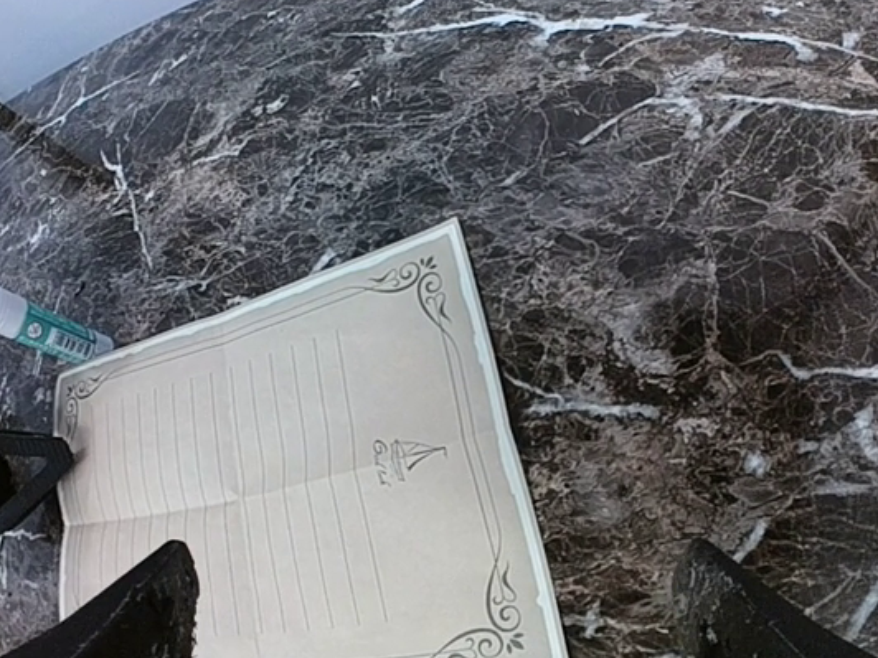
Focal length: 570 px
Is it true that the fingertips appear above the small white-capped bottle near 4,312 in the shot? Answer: Nope.
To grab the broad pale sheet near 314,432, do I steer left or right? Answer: Looks like left.
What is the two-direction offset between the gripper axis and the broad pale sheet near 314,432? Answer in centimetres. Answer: Shift 5.1cm left and 6.6cm down.
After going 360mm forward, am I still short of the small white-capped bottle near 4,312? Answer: nope
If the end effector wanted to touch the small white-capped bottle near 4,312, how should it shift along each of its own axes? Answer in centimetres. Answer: Shift 22.4cm left, 2.3cm down and 14.5cm forward.
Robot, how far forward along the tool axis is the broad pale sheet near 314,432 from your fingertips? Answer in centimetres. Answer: 12.2cm from the fingertips.
